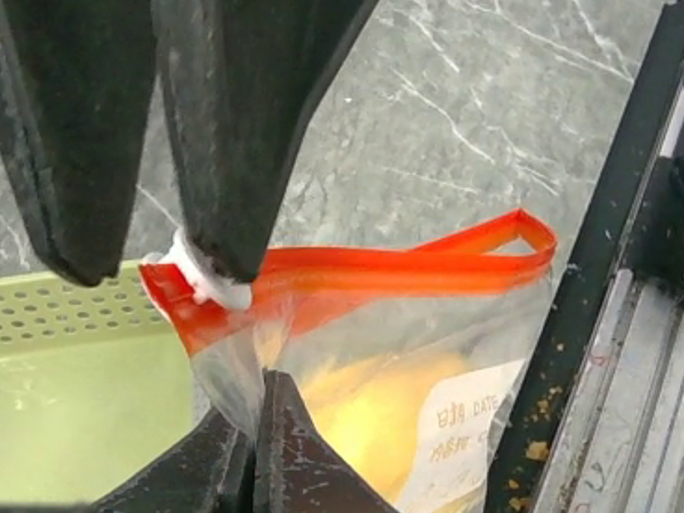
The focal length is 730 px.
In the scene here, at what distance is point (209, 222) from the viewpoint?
0.310 feet

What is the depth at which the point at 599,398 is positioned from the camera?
473 millimetres

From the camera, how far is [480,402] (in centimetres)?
21.7

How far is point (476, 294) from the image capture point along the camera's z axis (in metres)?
0.194

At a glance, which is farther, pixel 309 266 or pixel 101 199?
pixel 309 266

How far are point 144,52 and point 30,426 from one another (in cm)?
41.2

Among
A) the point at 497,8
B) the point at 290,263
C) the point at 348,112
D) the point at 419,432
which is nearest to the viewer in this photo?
the point at 290,263

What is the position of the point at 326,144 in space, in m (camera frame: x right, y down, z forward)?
(-0.014, -0.090, 0.597)

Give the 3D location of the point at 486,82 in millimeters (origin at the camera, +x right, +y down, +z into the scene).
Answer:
(121, -146, 632)

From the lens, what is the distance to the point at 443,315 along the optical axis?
190 mm

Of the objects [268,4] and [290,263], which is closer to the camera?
[268,4]

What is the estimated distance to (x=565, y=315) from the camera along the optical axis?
1.694ft

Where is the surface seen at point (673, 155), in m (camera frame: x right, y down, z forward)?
(0.253, -0.077, 0.577)

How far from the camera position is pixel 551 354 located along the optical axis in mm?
501

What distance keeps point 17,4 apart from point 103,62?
18mm

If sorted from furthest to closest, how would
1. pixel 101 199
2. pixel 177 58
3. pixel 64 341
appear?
pixel 64 341 → pixel 101 199 → pixel 177 58

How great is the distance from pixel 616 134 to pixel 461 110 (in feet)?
0.404

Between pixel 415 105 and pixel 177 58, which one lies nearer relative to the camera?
pixel 177 58

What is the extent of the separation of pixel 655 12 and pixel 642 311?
1.034 ft

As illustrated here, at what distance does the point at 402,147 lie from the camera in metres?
0.594

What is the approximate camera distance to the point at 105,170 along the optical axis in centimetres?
11.1

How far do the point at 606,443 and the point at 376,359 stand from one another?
330mm

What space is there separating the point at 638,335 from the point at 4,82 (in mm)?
475
